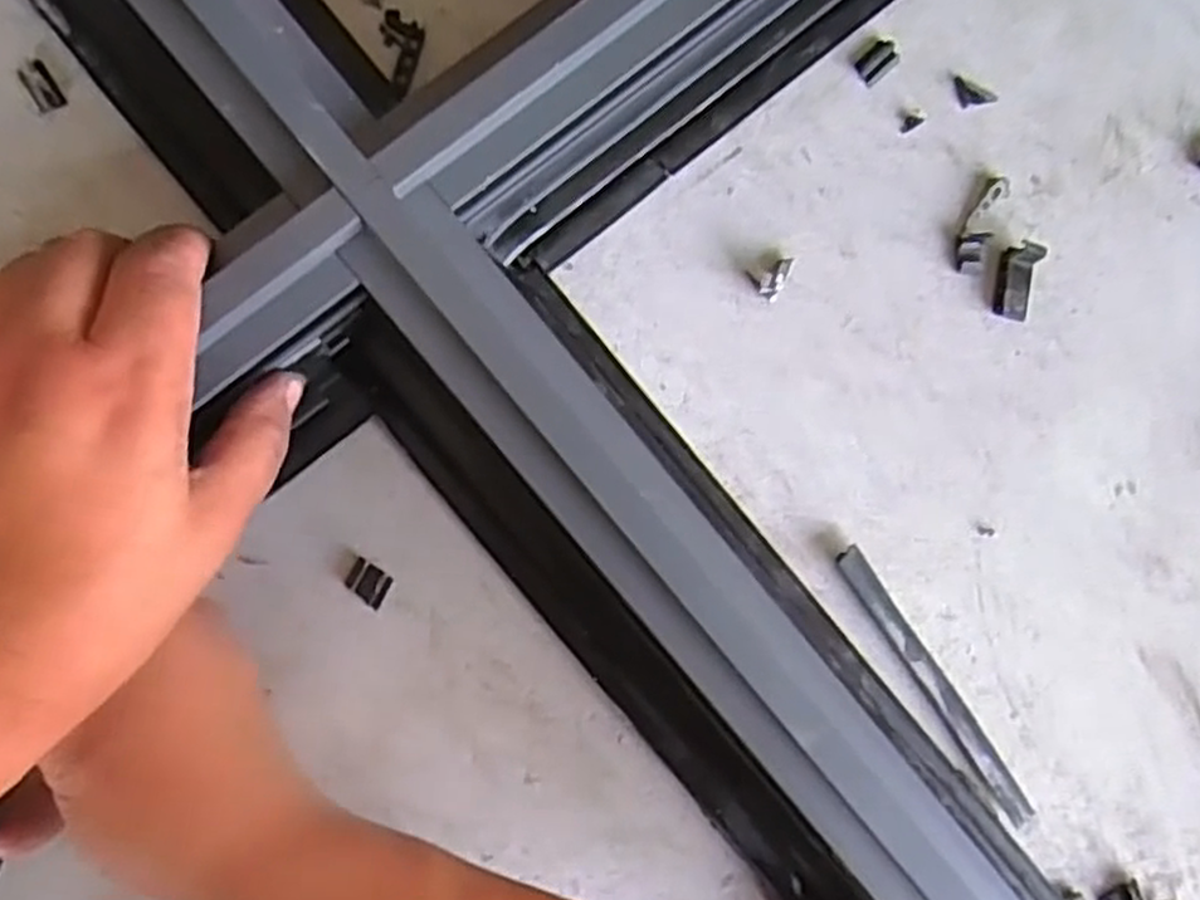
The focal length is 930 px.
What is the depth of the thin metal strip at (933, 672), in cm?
37.0
